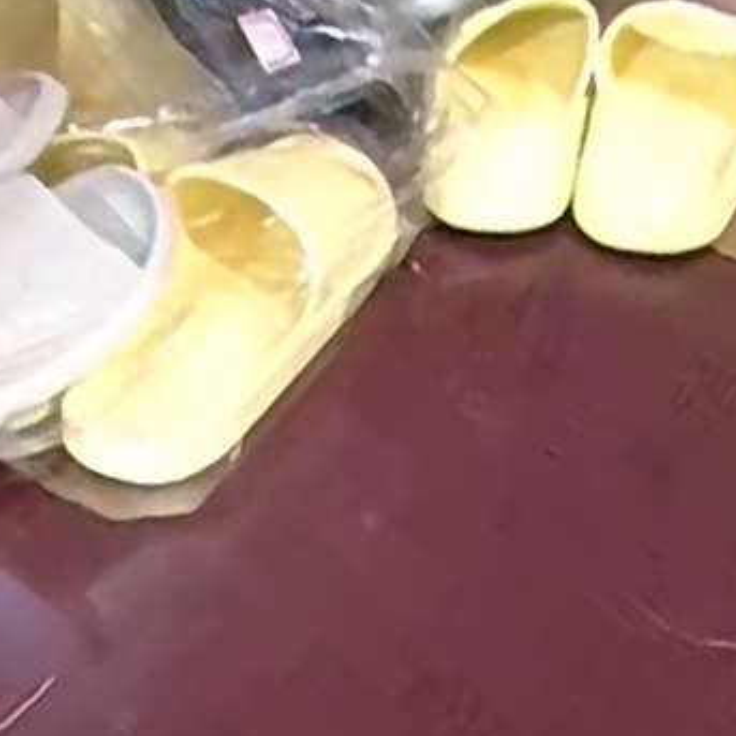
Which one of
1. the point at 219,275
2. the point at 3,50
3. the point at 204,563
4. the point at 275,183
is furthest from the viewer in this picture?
the point at 3,50

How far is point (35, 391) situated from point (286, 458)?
0.386 ft

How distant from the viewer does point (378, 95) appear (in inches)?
30.17

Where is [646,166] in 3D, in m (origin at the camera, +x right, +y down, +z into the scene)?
(0.159, -0.115, 0.744)

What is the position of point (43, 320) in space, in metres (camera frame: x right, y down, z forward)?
(-0.146, -0.022, 0.566)

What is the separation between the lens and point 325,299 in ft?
2.054

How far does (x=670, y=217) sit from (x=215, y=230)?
25.5cm

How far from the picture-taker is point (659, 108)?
2.554 ft

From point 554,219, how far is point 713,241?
8.7 cm

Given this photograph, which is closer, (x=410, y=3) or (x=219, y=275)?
(x=219, y=275)

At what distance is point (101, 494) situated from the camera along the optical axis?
0.569 m

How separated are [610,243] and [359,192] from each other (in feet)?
0.469

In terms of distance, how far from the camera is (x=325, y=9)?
2.364 ft

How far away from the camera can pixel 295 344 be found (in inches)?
24.05

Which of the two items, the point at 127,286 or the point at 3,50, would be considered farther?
the point at 3,50

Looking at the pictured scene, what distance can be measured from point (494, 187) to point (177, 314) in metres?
0.214

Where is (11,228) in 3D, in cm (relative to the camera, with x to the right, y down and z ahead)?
(-16.9, -6.6, 59.6)

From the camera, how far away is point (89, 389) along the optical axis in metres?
0.578

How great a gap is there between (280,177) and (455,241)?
0.103 metres

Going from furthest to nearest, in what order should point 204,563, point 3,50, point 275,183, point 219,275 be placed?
point 3,50 → point 275,183 → point 219,275 → point 204,563

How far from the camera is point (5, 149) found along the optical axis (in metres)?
0.636

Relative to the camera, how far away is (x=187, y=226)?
2.135ft

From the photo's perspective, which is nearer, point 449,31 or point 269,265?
point 269,265
